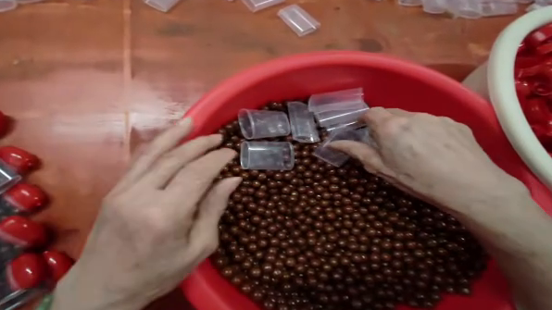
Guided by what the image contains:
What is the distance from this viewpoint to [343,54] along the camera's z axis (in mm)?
263

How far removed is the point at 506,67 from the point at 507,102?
48 mm

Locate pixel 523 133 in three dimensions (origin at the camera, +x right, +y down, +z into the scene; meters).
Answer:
(0.210, -0.027, 0.282)

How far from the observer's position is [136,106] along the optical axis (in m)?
0.323

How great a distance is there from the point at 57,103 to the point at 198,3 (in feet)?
0.803

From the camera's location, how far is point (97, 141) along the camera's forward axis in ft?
1.016

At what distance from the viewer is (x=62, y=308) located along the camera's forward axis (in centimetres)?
16.9

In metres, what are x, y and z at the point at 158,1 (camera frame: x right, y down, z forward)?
(-0.152, -0.262, 0.346)

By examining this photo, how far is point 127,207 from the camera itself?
15.1cm

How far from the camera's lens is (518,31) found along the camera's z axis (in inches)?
12.33

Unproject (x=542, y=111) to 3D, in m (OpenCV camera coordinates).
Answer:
(0.288, -0.066, 0.357)

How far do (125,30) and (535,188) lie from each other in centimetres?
48.1

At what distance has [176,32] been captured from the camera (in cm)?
35.1

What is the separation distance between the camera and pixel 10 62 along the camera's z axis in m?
0.296

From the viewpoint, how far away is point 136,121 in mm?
321
